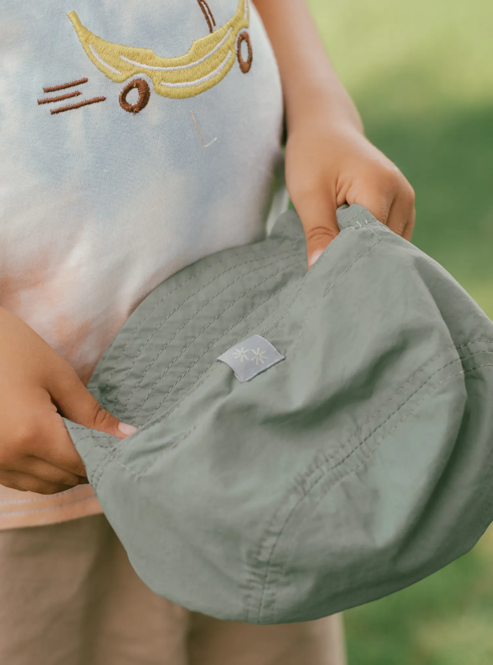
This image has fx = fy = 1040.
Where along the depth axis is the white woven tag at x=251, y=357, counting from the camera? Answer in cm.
The camera sees the white woven tag at x=251, y=357 at a depth of 57.0 centimetres.

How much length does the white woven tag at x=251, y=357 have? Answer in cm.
The physical length of the white woven tag at x=251, y=357 comes to roughly 3.3 centimetres.

